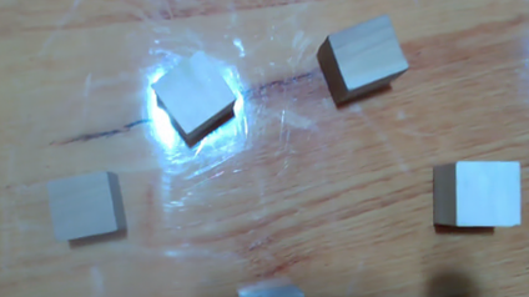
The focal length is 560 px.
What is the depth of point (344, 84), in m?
0.267
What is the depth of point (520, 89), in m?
0.293
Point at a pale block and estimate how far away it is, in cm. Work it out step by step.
Location: (86, 204)
Edge pixels: (81, 176), (91, 235)
Apparent size = sqrt((91 - 81)^2 + (235 - 176)^2) = 60 px
True size ≈ 2.8 cm
Distance = focal length * true size / apparent size = 560 * 2.8 / 60 = 26.1 cm
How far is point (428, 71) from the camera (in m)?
0.293
